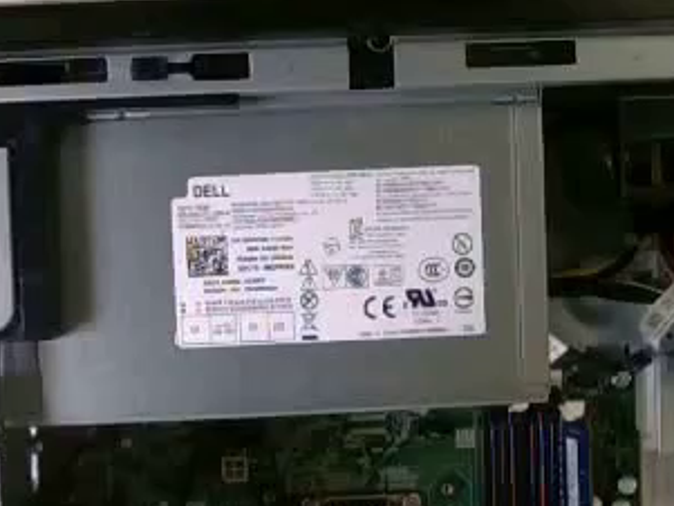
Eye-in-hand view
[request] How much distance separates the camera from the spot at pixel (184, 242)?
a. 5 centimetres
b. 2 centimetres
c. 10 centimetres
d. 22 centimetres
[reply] d
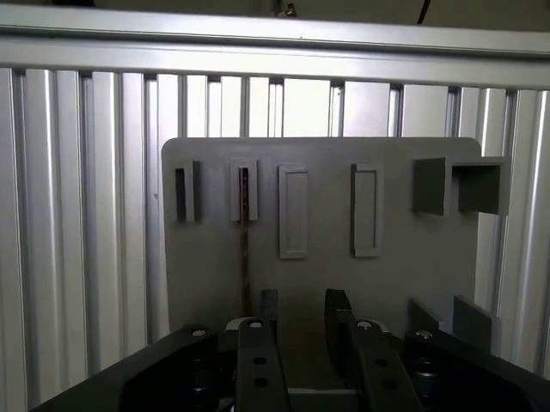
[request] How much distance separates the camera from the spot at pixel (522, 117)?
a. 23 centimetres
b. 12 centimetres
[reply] a
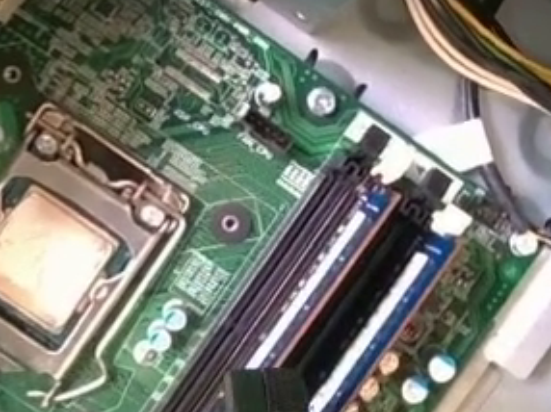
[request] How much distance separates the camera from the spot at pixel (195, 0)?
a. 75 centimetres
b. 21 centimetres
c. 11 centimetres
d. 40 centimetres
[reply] b
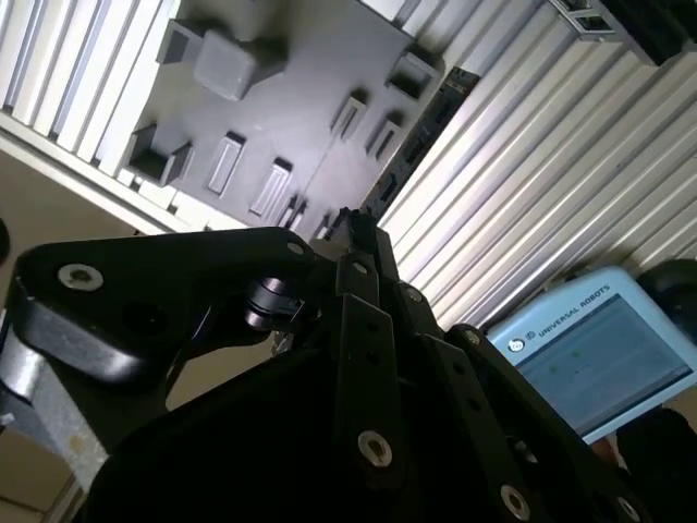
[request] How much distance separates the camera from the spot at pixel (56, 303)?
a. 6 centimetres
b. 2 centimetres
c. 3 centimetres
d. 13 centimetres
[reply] a
